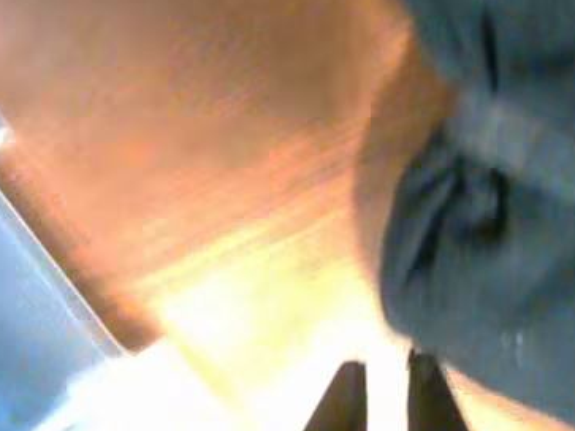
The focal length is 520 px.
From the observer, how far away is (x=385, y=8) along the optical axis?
0.13 m

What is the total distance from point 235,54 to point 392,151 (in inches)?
2.22

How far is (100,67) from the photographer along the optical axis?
0.19m

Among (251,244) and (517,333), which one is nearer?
(517,333)

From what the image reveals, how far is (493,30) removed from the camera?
12.2 centimetres

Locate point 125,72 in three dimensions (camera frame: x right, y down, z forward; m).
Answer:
(-0.054, -0.049, 0.182)

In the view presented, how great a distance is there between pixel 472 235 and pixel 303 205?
0.183 feet

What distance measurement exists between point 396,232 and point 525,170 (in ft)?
0.14

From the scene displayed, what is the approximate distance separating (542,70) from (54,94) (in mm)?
170

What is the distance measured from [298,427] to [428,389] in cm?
15.6

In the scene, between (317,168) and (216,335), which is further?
(216,335)

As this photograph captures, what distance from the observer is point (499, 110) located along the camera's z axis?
0.13 meters

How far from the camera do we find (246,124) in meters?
0.17

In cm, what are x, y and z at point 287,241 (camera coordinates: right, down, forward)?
(0.1, 0.9, 17.9)

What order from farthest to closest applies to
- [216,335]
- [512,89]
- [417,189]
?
[216,335] > [417,189] > [512,89]

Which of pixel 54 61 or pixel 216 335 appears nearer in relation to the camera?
pixel 54 61

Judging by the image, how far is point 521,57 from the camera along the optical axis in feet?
0.40

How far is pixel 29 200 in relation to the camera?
0.24 m

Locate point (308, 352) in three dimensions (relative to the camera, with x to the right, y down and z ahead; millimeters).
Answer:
(9, 52, 197)

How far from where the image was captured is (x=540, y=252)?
0.448ft

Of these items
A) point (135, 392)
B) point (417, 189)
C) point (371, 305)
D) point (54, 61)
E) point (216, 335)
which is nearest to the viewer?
point (417, 189)

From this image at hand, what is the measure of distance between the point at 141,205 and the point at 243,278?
0.158 feet

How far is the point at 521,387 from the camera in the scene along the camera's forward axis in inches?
6.15
